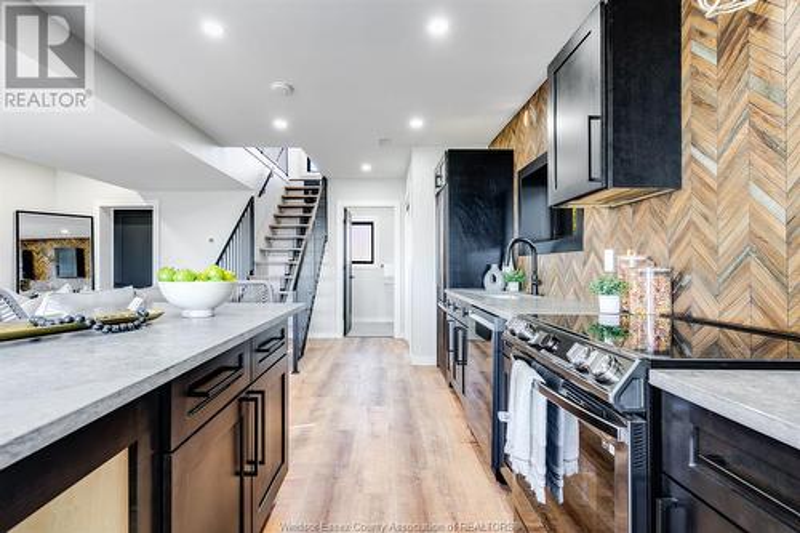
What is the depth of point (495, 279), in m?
3.62
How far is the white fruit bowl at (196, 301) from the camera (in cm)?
174.7
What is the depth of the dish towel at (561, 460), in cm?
144.3
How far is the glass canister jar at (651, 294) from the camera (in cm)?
197.9
